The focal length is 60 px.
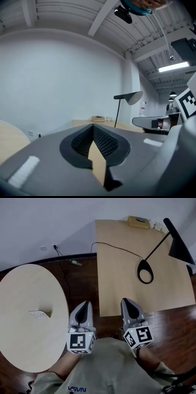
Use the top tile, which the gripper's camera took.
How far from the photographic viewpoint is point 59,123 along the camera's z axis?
809 millimetres

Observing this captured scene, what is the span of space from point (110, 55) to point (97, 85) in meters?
1.04

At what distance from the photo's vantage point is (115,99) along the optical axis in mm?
1450

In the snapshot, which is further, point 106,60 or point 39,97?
point 106,60

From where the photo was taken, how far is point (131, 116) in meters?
1.39

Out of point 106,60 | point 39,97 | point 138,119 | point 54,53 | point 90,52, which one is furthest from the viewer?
point 106,60

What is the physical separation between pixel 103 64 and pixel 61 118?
1475 millimetres

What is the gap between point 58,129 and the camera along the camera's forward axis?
79.6 cm

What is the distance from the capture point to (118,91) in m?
1.50

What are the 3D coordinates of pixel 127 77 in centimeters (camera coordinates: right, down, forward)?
(89.0, -61.2, 159.1)

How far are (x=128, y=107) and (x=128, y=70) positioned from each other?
1080 mm

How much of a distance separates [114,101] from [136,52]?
6.479ft

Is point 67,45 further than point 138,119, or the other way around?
point 67,45

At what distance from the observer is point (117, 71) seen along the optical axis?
1.53 m

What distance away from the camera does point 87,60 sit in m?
1.09

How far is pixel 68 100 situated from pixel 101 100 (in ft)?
2.17

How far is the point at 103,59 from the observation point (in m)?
1.30

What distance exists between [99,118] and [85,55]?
1.35 metres

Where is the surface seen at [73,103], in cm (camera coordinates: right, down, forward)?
(-42.9, 9.9, 94.7)

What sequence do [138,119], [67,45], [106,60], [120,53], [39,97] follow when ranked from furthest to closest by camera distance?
[120,53]
[106,60]
[67,45]
[39,97]
[138,119]

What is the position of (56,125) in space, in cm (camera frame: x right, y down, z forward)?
(-69.0, 48.5, 78.7)

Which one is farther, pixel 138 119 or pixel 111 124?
pixel 111 124

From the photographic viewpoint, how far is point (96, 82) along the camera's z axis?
118.2 cm
